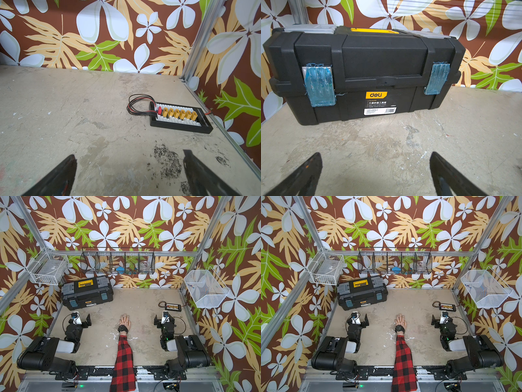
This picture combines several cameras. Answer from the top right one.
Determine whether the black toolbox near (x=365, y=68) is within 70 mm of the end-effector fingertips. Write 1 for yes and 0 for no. 0
